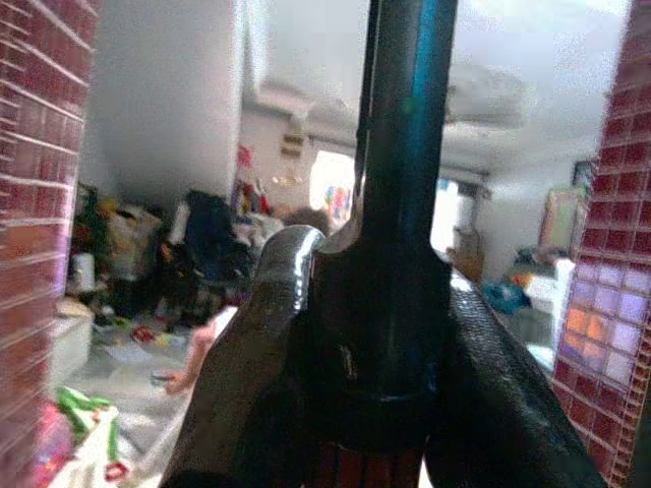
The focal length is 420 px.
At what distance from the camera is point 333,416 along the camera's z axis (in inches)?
2.54

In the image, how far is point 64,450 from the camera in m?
0.87

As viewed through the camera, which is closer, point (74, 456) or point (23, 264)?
point (23, 264)

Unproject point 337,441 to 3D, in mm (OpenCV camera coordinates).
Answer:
(1, 32, 66)

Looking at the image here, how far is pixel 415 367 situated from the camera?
62 millimetres

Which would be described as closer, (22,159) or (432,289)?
(432,289)

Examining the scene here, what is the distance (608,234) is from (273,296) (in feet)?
2.58

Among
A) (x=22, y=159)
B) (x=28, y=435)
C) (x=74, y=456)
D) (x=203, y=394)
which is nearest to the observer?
(x=203, y=394)

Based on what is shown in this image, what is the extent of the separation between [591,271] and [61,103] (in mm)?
837

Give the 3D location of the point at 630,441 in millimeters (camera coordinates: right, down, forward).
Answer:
(447, 297, 615)

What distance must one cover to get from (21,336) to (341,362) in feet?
1.91

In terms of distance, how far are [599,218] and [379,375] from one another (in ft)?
2.63

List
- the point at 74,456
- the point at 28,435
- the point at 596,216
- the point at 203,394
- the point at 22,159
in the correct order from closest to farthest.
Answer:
the point at 203,394
the point at 22,159
the point at 28,435
the point at 596,216
the point at 74,456

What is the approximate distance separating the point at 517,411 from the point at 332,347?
26mm

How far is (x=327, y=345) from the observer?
0.06 metres

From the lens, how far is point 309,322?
0.215ft

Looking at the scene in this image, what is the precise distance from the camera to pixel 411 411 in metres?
0.06

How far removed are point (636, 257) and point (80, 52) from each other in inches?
33.08

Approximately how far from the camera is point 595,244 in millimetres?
715

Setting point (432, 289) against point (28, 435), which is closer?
point (432, 289)

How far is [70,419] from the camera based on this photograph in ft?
3.29

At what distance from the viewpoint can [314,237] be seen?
0.09m

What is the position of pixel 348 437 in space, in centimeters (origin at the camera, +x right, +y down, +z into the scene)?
(0.3, 3.1, 6.5)
